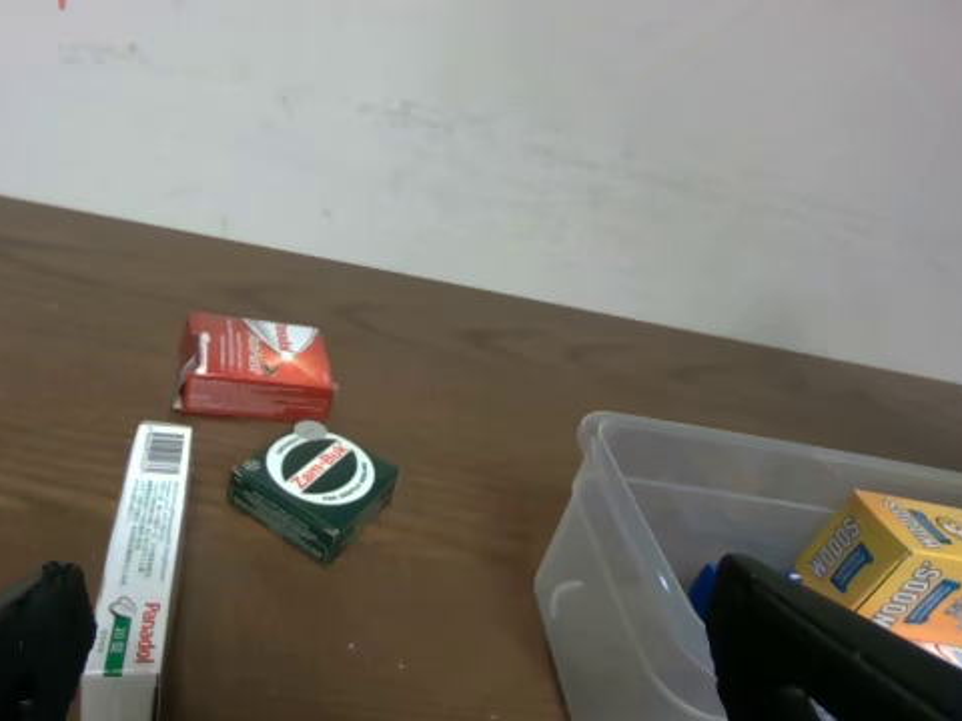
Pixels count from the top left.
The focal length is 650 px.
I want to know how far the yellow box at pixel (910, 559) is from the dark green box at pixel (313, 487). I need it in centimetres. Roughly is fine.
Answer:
27 cm
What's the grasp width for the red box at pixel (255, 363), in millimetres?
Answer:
87 mm
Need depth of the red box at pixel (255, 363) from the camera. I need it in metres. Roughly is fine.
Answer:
0.39 m
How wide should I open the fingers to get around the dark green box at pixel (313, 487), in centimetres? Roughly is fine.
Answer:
6 cm
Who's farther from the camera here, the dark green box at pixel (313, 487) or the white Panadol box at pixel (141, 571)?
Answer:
the dark green box
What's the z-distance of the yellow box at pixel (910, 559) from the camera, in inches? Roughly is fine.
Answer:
11 in
